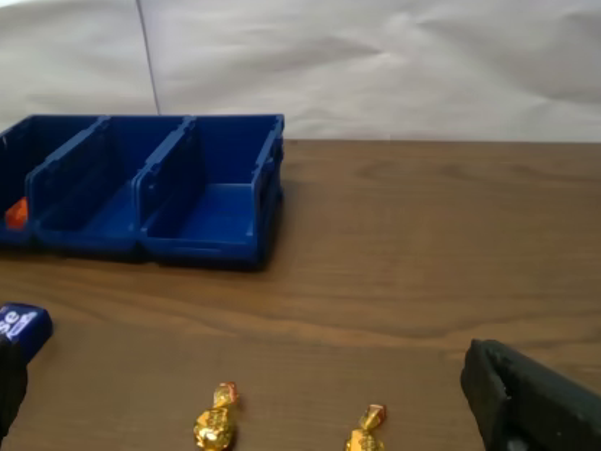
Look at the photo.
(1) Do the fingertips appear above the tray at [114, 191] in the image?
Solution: No.
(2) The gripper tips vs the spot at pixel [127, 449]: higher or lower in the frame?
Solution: Higher.
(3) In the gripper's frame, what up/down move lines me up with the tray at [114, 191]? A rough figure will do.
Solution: Down by 6 inches.
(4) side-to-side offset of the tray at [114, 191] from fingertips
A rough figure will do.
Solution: Left by 6 inches.
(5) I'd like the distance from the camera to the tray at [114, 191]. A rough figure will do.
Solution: 20 inches.
